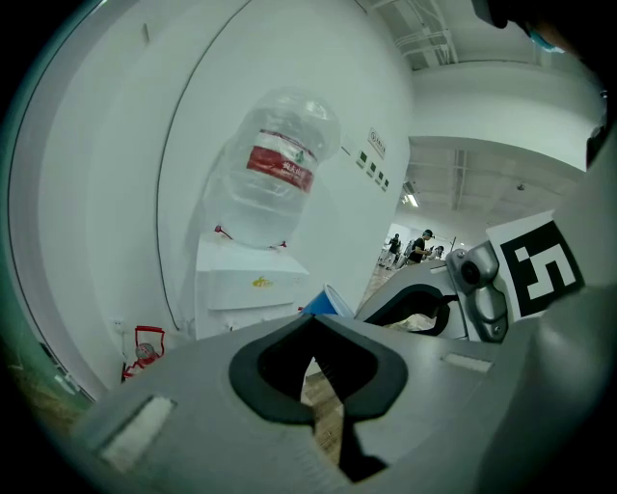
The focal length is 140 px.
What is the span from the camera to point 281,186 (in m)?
0.311

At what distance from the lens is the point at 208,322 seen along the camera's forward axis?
273 mm

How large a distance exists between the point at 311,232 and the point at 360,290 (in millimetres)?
978

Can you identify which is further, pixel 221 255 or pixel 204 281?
pixel 221 255

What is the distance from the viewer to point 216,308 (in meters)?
0.274

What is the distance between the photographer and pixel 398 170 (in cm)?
113.7

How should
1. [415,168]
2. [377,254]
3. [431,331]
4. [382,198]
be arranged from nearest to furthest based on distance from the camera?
[431,331] < [382,198] < [377,254] < [415,168]

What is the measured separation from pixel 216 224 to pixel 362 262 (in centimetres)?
113.8

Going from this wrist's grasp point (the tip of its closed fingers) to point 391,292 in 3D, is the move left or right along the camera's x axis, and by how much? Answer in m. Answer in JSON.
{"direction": "right", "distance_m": 0.068}

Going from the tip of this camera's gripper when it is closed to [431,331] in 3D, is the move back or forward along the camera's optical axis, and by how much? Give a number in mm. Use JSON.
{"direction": "back", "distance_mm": 27}

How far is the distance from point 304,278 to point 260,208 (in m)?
0.222

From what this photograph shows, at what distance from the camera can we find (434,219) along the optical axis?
473.1 centimetres

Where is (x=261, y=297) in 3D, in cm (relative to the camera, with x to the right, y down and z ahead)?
(-11.9, 12.9, 33.8)

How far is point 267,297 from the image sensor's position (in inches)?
13.73

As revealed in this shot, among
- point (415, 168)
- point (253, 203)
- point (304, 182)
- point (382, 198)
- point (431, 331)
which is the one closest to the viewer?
point (431, 331)

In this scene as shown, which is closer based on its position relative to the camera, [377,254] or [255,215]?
[255,215]

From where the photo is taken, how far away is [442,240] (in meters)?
4.460

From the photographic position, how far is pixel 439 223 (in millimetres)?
4592

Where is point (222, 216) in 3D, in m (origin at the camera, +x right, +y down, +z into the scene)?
(-0.216, -0.071, 0.323)

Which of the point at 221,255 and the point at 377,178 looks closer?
the point at 221,255

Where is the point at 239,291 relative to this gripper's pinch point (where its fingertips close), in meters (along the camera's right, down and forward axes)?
(-0.164, 0.049, 0.187)

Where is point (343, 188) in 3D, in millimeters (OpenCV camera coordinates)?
(190, -323, 780)

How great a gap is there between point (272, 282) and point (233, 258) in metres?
0.108

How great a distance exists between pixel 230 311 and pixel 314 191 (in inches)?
23.21

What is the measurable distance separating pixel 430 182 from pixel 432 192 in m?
0.679

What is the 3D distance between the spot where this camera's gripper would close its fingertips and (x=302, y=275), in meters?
0.294

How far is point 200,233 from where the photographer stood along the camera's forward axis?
42.6 cm
